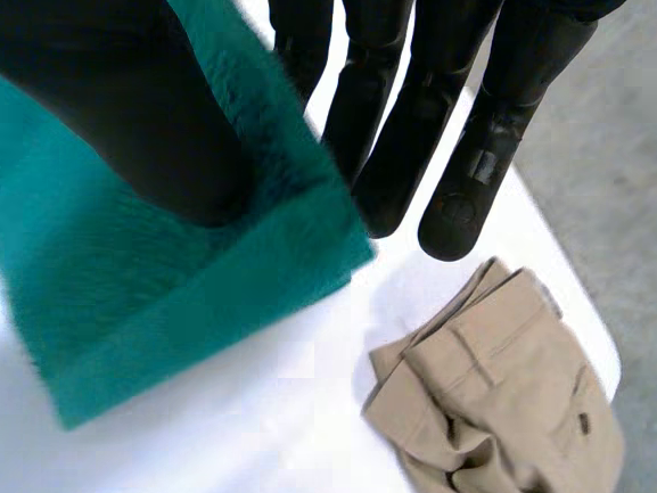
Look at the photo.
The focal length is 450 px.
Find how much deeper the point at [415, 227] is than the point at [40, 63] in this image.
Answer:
15.0 inches
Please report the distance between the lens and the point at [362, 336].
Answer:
13.7 inches
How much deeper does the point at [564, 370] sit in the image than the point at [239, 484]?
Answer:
4.4 inches
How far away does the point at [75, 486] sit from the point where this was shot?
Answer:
8.0 inches
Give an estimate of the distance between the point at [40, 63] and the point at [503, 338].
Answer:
13.7 inches
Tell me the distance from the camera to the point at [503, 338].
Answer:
13.6 inches
